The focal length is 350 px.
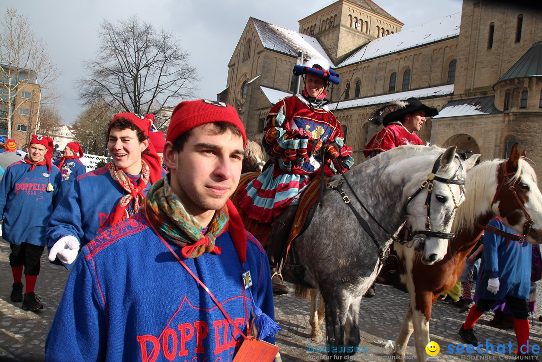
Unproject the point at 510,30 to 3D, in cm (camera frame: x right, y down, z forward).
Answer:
(1699, -1068, 2522)

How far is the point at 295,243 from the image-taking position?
3.65 meters

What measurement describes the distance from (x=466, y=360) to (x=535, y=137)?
22547mm

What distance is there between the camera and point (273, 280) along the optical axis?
153 inches

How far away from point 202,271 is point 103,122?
42288 millimetres

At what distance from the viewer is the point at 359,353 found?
4414mm

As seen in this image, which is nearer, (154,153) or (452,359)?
(154,153)

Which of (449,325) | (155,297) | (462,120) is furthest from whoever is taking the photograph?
(462,120)

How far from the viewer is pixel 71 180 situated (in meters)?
6.22

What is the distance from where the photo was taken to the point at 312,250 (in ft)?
11.4

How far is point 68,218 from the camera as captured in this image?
264cm

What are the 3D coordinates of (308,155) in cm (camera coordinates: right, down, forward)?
(43, -29, 404)

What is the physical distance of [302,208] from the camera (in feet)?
11.8

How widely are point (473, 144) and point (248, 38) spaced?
3278 centimetres

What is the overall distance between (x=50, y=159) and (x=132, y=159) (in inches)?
118

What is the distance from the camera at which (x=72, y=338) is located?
3.78 feet

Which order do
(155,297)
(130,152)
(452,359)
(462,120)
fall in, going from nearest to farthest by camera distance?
1. (155,297)
2. (130,152)
3. (452,359)
4. (462,120)

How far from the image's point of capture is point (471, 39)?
90.0 ft

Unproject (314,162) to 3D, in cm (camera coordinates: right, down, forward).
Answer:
(50, -22, 407)

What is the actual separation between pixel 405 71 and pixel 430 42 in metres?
3.46

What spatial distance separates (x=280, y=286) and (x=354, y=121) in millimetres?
31923

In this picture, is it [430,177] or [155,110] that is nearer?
[430,177]

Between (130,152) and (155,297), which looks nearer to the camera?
(155,297)
